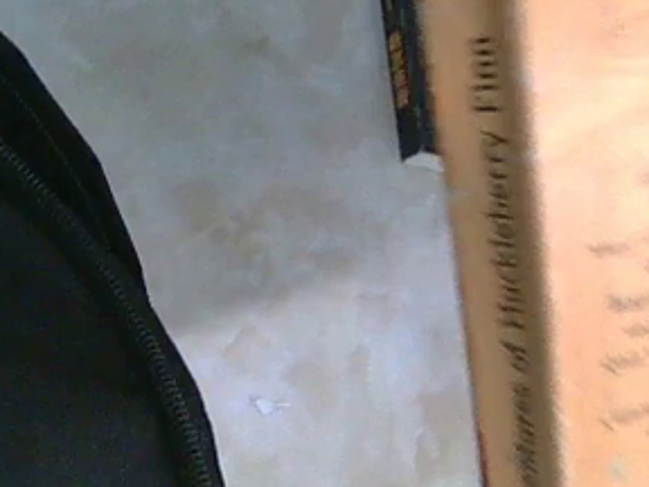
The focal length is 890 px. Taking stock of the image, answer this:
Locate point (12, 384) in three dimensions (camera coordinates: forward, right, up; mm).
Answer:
(185, -66, -30)

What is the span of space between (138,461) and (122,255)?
48 millimetres

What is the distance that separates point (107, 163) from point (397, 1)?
0.176 m

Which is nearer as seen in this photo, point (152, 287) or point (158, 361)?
point (158, 361)

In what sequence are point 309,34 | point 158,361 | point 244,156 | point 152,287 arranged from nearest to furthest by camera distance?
point 158,361
point 152,287
point 244,156
point 309,34

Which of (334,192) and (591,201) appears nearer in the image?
(591,201)

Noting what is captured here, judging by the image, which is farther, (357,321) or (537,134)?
(357,321)

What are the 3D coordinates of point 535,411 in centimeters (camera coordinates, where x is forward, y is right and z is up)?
(14.5, 3.4, -2.7)

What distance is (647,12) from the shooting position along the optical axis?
12.8 centimetres

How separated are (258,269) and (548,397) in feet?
0.706

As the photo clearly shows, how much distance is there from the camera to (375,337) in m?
0.371

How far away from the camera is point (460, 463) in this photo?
378 mm

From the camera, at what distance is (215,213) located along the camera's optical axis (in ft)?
1.127

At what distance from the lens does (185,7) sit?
1.195 feet

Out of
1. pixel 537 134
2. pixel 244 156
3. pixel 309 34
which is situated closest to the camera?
pixel 537 134

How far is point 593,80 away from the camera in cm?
12.9

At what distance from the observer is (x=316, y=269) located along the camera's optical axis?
0.364 metres

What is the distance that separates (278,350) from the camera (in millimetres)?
342

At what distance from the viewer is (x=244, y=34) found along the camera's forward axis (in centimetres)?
37.8

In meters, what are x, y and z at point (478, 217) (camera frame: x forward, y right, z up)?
(0.141, 0.024, 0.004)

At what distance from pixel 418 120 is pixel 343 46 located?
4.8cm

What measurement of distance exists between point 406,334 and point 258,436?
0.288 feet
